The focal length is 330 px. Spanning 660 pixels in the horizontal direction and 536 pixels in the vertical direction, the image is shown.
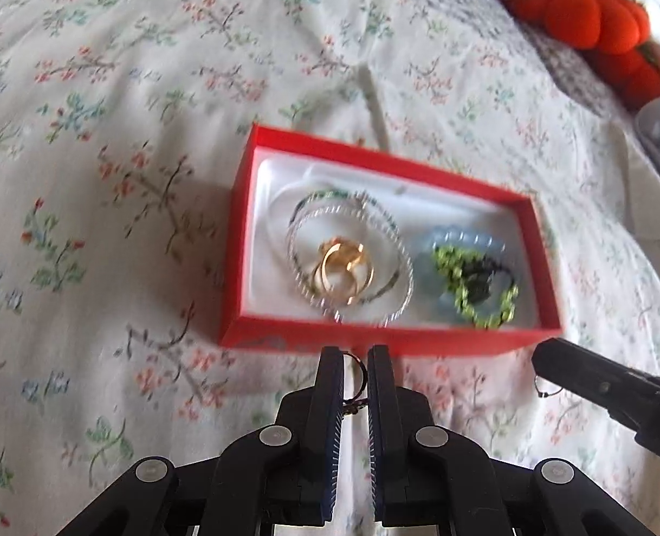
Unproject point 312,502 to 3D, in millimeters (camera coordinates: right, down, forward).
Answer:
(-4, 44, 66)

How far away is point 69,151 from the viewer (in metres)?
0.181

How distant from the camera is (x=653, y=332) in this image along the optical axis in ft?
1.119

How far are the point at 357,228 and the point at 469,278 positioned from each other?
6.3cm

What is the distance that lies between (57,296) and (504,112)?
457 mm

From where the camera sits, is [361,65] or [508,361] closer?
[508,361]

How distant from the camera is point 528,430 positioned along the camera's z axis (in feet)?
0.736

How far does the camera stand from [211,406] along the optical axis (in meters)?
0.171

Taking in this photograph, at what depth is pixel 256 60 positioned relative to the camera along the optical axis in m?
0.295

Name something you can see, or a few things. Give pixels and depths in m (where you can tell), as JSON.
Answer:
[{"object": "red box", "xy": [360, 344]}, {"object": "orange plush pumpkin", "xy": [593, 19], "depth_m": 0.538}, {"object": "small hoop earring", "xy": [355, 374]}]

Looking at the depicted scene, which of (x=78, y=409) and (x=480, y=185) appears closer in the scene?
(x=78, y=409)

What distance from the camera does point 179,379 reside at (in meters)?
0.169

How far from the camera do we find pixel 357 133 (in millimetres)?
279

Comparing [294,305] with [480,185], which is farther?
[480,185]

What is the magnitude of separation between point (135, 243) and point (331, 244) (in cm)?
9.8

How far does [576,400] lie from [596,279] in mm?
142

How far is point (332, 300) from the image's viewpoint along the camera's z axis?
0.179 m

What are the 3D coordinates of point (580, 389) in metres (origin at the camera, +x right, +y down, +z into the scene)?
(0.105, 0.054, 0.140)
